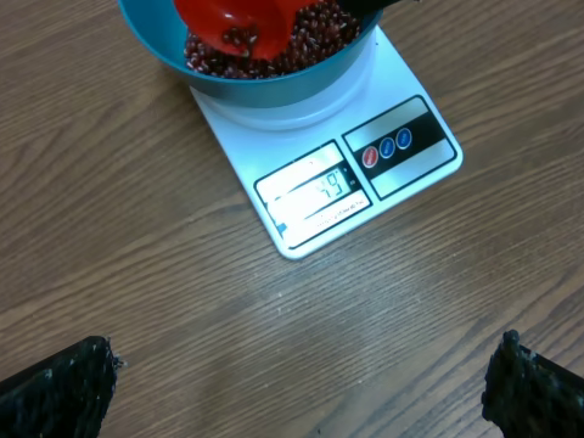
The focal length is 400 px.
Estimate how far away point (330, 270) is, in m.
0.28
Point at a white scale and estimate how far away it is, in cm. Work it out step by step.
Position in the image: (333, 156)
Edges: (239, 178), (418, 81)
Span in the image = sqrt((418 - 239)^2 + (178 - 81)^2) = 204 px
Physical span: about 15.1 cm
Distance = focal length * physical span / span in the image = 400 * 15.1 / 204 = 29.6 cm
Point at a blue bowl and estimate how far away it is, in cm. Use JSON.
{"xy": [155, 22], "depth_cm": 25.3}
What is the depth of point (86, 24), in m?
0.35
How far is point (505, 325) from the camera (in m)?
0.27
